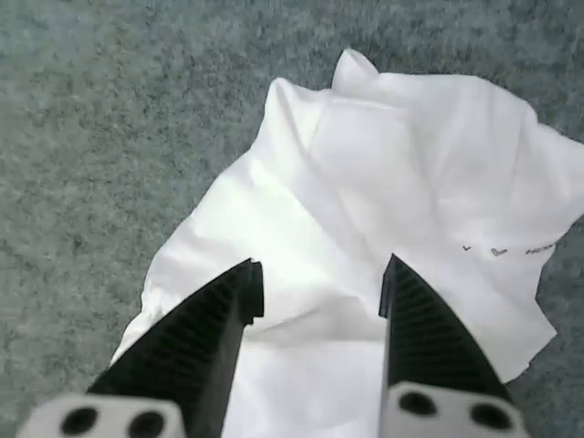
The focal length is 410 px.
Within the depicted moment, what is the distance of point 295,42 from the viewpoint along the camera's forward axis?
16.8cm

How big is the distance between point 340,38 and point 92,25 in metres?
0.103

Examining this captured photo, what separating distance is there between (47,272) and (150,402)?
15.8 centimetres

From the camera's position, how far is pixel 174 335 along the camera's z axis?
3.83 inches

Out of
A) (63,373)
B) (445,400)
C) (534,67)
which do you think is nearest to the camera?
(445,400)

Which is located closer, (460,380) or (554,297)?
(460,380)

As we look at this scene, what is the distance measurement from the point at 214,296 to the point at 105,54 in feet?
0.400

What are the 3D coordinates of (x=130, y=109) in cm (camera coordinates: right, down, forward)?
(-6.7, -4.5, 18.0)

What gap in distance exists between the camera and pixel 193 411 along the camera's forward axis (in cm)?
7.8

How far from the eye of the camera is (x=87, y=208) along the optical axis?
0.194 m

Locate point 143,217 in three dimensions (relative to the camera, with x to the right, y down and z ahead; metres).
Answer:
(-0.066, 0.002, 0.193)

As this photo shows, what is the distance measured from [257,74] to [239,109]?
0.016 metres

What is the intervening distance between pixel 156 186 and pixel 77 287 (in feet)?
0.222

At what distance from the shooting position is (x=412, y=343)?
0.093 m

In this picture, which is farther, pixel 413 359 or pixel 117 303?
pixel 117 303

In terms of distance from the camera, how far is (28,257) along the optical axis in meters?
0.202

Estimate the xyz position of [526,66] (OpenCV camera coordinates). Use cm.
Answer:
(9.5, -5.8, 16.5)

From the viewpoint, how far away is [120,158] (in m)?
0.186

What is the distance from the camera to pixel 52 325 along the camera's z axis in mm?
211

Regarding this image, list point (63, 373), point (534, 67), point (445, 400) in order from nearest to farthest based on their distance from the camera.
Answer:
point (445, 400) → point (534, 67) → point (63, 373)

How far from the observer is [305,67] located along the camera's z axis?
170mm

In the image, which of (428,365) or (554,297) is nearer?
(428,365)

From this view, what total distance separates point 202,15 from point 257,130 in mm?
51
